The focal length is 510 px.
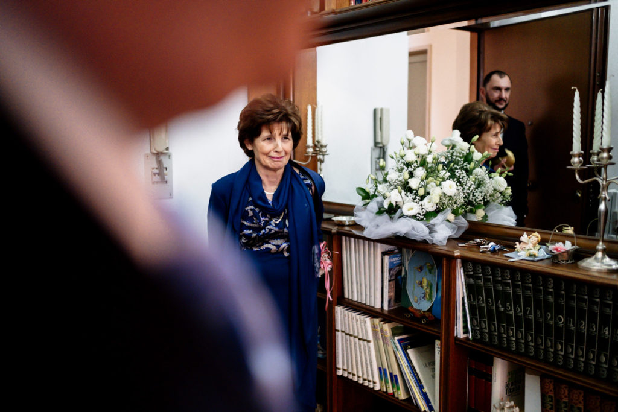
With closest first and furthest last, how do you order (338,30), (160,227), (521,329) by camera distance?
(160,227) < (521,329) < (338,30)

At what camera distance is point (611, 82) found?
1611 mm

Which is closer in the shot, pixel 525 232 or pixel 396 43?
pixel 525 232

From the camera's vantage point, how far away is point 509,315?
161 centimetres

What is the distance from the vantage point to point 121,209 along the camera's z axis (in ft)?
0.68

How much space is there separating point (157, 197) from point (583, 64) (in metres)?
1.92

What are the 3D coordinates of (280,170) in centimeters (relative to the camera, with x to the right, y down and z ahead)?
(-10, -13, 182)

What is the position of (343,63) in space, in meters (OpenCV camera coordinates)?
(0.17, -0.69, 2.48)

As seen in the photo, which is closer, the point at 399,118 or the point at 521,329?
the point at 521,329

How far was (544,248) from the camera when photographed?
1.63 m

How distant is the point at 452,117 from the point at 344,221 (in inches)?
27.9

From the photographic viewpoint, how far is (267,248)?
1799mm

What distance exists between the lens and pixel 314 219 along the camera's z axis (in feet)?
6.03

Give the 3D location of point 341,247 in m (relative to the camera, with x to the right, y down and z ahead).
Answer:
(0.14, 0.18, 2.22)

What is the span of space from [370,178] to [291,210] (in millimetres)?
636

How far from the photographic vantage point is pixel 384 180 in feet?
6.58

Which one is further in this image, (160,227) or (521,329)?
(521,329)

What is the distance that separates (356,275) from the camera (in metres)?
2.17

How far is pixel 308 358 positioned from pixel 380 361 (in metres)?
0.43

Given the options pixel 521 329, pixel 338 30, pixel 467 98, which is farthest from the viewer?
pixel 467 98

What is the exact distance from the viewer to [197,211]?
353 mm

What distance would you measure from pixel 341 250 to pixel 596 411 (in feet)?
3.54

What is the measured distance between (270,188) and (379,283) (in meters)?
0.61
